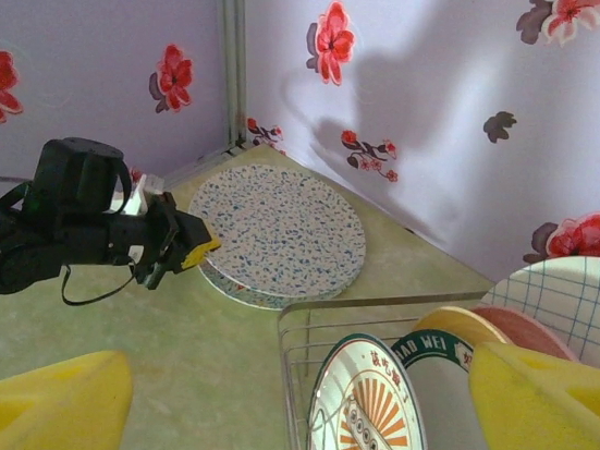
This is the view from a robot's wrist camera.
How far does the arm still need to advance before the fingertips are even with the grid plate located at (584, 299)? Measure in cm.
22.5 cm
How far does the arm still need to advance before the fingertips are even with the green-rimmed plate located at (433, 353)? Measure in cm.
21.7 cm
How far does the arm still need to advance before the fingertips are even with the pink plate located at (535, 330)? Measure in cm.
18.0 cm
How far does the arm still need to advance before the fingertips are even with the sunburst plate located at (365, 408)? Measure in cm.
18.3 cm
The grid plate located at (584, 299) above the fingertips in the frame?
yes
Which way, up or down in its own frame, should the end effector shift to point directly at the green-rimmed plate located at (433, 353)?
down
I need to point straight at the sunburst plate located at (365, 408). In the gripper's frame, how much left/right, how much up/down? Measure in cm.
right by 6.0 cm; down by 23.8 cm
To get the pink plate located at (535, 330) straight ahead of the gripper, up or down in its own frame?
down
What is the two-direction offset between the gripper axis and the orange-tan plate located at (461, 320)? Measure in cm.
right by 13.8 cm; down by 16.5 cm
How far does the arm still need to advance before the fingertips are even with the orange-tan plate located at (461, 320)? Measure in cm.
20.8 cm
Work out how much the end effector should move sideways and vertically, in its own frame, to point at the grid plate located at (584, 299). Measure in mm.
right by 250 mm; down by 156 mm
